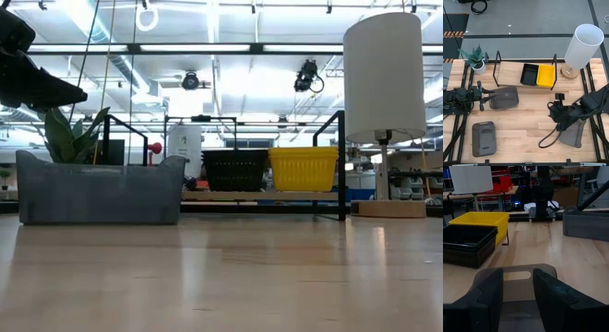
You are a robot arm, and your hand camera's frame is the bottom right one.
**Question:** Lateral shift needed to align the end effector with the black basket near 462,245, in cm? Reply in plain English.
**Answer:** The lateral move that lines the hand up with the black basket near 462,245 is 10.4 cm left.

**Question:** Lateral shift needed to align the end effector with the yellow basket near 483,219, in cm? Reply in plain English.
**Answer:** The lateral move that lines the hand up with the yellow basket near 483,219 is 9.3 cm left.

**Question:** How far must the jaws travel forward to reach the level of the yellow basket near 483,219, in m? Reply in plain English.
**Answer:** The forward distance from the fingertips along the tool axis to the yellow basket near 483,219 is 0.416 m.

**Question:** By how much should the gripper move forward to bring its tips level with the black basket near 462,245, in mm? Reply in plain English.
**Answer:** Depth-wise, along the approach, the black basket near 462,245 lies in front of the fingers by 198 mm.

